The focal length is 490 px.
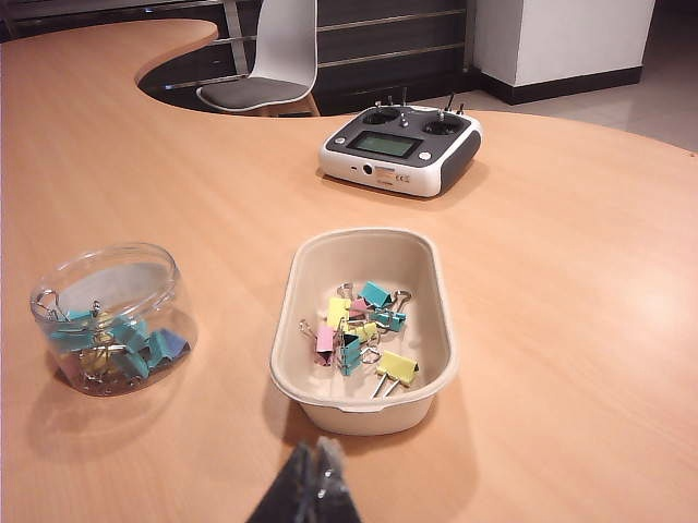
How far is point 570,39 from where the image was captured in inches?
117.79

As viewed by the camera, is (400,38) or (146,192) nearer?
(146,192)

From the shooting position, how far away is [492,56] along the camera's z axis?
3.189m

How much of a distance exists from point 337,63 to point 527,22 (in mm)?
1161

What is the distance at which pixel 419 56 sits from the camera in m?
3.325

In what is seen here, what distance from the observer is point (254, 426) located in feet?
1.057

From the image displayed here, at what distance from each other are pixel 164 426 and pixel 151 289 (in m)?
0.116

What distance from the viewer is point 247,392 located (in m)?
0.346

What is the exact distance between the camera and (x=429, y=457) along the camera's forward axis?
0.969 ft

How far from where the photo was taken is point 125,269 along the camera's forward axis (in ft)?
1.330

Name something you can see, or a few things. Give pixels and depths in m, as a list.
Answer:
- rectangular paper box [435, 327]: 0.347 m
- table [568, 272]: 0.433 m

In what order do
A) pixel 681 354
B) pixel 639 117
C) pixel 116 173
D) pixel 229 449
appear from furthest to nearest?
pixel 639 117, pixel 116 173, pixel 681 354, pixel 229 449

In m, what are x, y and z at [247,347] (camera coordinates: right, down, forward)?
(-0.084, 0.067, 0.384)

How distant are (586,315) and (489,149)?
343 millimetres

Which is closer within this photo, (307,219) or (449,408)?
(449,408)

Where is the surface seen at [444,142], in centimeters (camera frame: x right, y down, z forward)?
(10.3, -13.6, 57.3)

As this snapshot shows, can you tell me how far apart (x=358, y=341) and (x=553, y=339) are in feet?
0.477

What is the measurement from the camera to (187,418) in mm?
331
